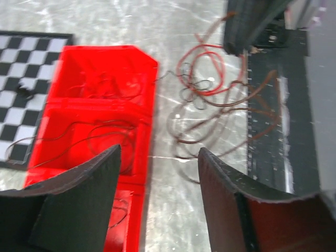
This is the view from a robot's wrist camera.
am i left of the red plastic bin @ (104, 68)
No.
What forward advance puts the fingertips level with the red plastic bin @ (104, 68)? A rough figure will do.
About 11 in.
